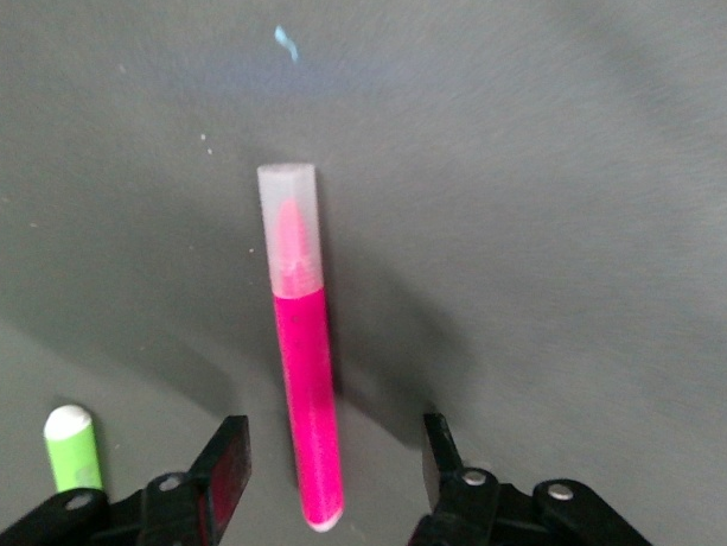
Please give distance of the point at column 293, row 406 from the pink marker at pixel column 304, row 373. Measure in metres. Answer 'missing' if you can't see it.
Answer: around 0.015 metres
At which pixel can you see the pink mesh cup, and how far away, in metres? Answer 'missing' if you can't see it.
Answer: missing
